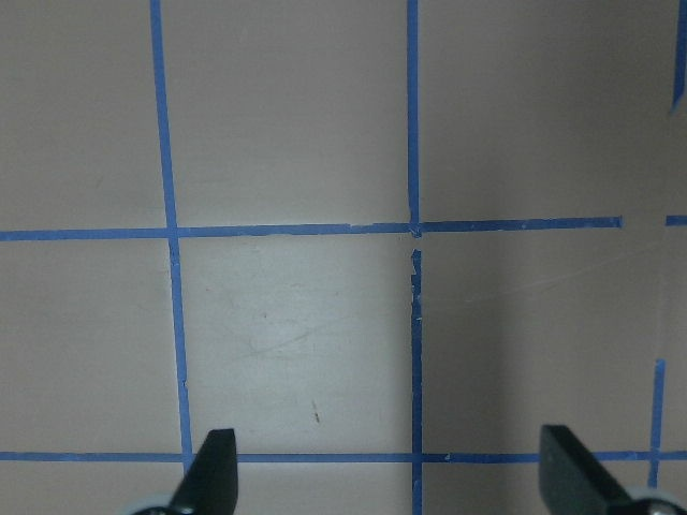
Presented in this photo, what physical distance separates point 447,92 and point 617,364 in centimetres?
31.3

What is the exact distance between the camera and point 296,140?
1.552ft

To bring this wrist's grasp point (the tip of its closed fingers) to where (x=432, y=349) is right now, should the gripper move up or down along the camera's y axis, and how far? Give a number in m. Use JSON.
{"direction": "down", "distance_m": 0.032}

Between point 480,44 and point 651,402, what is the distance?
38.7 cm

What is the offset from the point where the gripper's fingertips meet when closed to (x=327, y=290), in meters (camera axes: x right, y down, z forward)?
(-0.031, -0.027, 0.332)

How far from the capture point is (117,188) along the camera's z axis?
0.487m

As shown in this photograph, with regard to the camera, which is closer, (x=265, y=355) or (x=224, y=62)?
(x=224, y=62)

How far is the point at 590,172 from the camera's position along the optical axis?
18.32 inches

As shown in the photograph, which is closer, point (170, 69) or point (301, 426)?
point (170, 69)

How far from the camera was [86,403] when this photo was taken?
0.521 meters

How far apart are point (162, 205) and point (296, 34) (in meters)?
0.207

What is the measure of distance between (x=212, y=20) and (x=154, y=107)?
0.097 metres

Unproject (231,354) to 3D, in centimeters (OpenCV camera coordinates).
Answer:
(-11.7, 9.7, 50.6)

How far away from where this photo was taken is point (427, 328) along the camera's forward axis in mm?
494

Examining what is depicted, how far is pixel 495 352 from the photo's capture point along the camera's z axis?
494 millimetres

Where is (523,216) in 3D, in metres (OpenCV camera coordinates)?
(0.168, -0.041, 0.474)

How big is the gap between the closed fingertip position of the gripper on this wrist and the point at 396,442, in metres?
0.377

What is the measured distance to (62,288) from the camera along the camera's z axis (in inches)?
19.85

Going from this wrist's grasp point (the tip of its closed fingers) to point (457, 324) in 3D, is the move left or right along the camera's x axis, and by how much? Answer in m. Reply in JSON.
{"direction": "right", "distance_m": 0.098}

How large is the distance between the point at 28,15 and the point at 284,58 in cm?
24.7

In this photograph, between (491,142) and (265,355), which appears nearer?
(491,142)

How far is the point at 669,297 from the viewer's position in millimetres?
479

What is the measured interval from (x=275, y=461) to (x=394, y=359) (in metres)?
0.167

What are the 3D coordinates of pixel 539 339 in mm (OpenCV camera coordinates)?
(190, 79, 490)

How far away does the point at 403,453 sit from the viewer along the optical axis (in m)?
0.513
